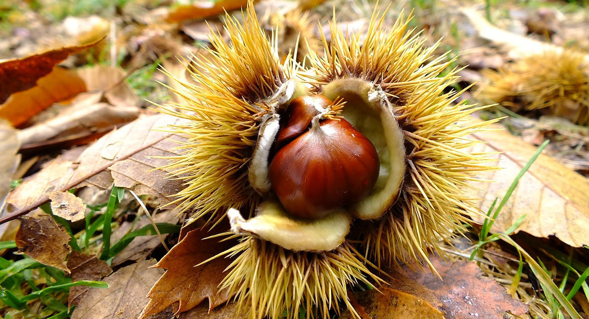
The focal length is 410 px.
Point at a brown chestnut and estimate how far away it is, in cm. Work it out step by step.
Location: (321, 162)
Opposite edges: (308, 96), (330, 210)
Size in pixels = √((330 - 308)² + (210 - 96)²) = 116 px
Real size ≈ 2.8 cm
Depth = focal length × real size / size in pixels = 410 × 2.8 / 116 = 9.9 cm
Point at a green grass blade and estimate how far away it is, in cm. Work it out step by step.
Location: (517, 182)
Opposite edges: (489, 228), (546, 140)
Size in pixels = √((546 - 489)² + (228 - 140)²) = 105 px
Real size ≈ 3.1 cm
Depth = focal length × real size / size in pixels = 410 × 3.1 / 105 = 12.1 cm
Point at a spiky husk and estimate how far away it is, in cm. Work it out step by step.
Location: (420, 130)
Opposite edges: (381, 16), (427, 261)
Size in pixels = √((427 - 381)² + (261 - 16)²) = 249 px
Real size ≈ 6.1 cm
Depth = focal length × real size / size in pixels = 410 × 6.1 / 249 = 10.0 cm
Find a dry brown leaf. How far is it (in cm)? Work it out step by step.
Location: (78, 121)
Opposite edges: (18, 135), (137, 108)
Size in pixels = √((137 - 18)² + (135 - 108)²) = 122 px
Real size ≈ 4.8 cm
Depth = focal length × real size / size in pixels = 410 × 4.8 / 122 = 16.1 cm
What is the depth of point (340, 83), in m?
0.110
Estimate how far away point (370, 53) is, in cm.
10.9
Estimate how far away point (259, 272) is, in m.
0.092
